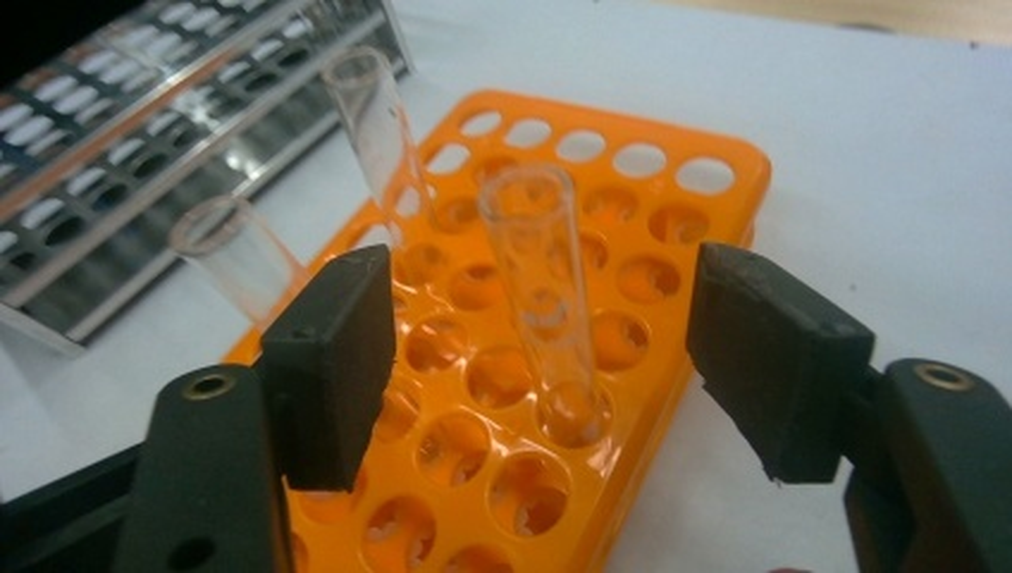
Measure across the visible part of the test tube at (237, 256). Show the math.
True span: about 1.4 cm
Edges: (214, 282), (267, 226)
Span in pixels = sqrt((267 - 214)^2 + (282 - 226)^2) = 77 px
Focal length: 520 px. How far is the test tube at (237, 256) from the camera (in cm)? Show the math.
Depth = focal length * true span / span in pixels = 520 * 1.4 / 77 = 9.5 cm
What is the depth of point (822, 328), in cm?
6.9
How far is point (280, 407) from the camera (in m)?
0.07
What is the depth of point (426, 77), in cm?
32.2
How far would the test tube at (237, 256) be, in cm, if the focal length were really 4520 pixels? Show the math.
Depth = focal length * true span / span in pixels = 4520 * 1.4 / 77 = 82.2 cm
